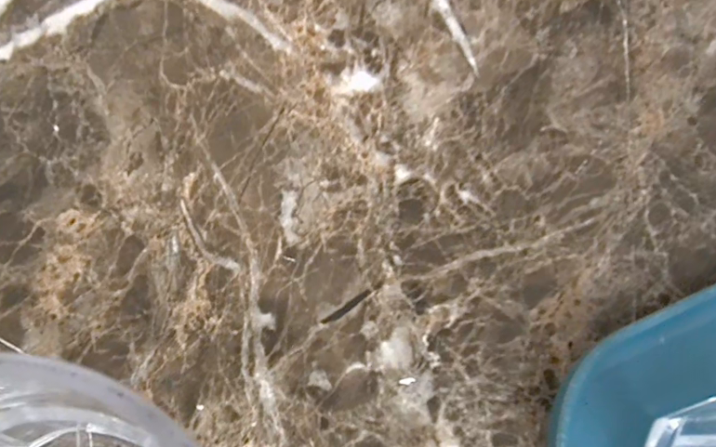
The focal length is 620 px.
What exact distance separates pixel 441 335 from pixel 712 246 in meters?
0.09

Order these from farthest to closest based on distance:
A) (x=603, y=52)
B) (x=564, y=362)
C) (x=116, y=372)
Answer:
(x=603, y=52) → (x=564, y=362) → (x=116, y=372)

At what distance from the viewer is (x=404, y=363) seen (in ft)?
0.62

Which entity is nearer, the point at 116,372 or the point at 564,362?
the point at 116,372

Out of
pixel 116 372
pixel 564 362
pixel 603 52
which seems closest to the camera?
pixel 116 372

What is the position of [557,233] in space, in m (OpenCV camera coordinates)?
(0.060, 0.004, 0.210)

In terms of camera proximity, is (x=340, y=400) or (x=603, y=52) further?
(x=603, y=52)

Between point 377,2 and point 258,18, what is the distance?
3.9 cm

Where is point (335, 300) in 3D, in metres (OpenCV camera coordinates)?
(-0.008, 0.022, 0.188)

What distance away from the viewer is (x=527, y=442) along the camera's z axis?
0.19 metres

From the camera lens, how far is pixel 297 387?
17.9 centimetres

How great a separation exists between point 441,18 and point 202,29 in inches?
3.07

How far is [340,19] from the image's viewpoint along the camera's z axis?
0.21 meters

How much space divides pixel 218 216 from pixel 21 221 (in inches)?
2.27

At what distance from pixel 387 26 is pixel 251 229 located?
0.255ft

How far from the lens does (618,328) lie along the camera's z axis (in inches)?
8.16

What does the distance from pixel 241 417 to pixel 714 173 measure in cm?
16.9

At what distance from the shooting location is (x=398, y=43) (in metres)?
0.21

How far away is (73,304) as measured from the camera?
169 mm

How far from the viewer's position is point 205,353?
0.17 metres

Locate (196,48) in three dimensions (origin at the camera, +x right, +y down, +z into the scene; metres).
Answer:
(-0.052, -0.051, 0.196)

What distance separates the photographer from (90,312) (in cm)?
16.9

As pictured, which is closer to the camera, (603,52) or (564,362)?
(564,362)
